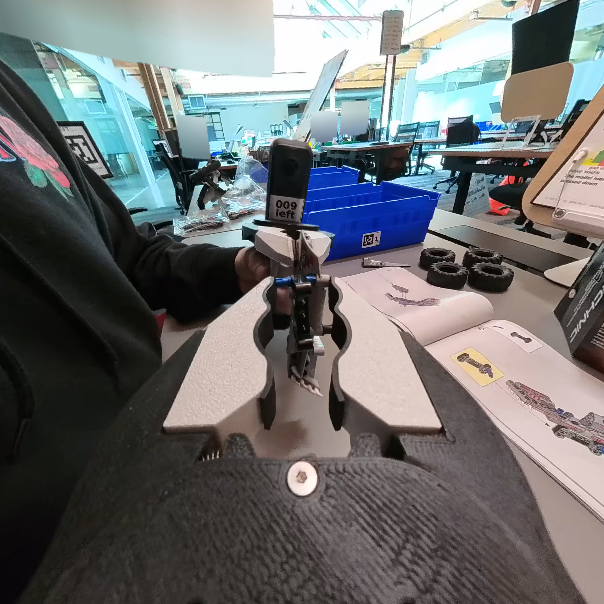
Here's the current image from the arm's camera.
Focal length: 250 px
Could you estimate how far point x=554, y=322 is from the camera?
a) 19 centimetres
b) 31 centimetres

b

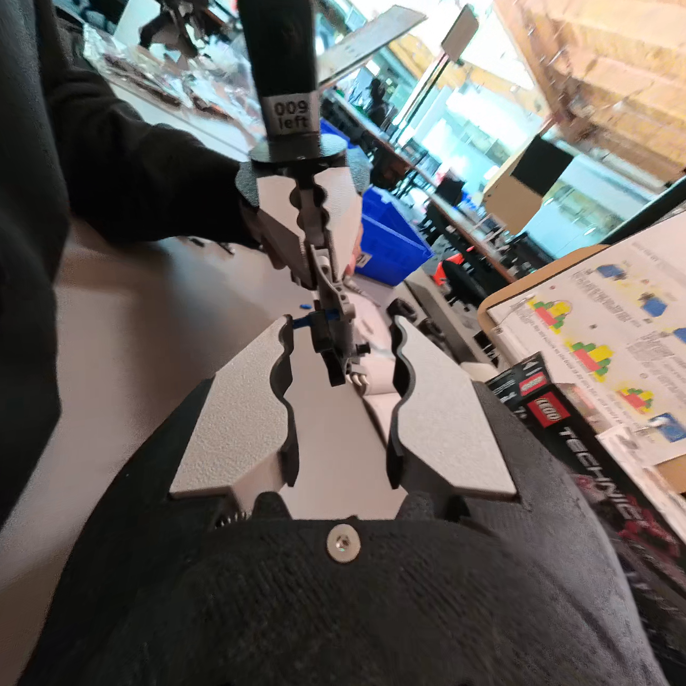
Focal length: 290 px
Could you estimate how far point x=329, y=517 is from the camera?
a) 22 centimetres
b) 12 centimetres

a

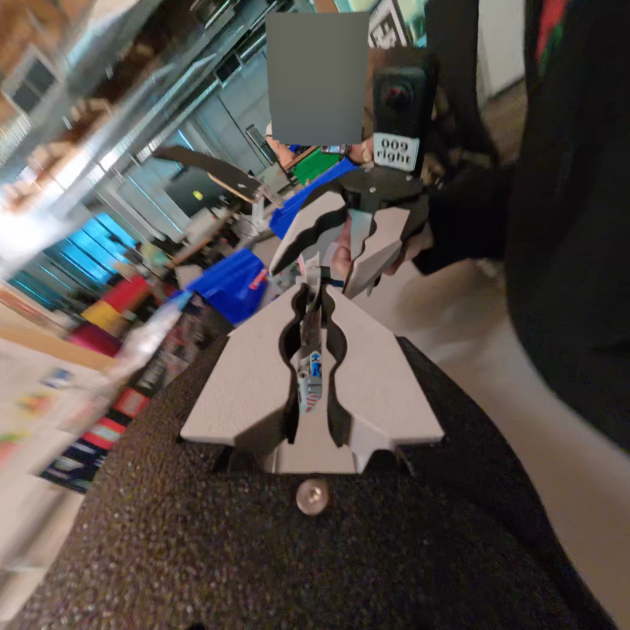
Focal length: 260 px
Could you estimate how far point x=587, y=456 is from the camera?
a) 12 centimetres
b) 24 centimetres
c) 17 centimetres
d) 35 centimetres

c

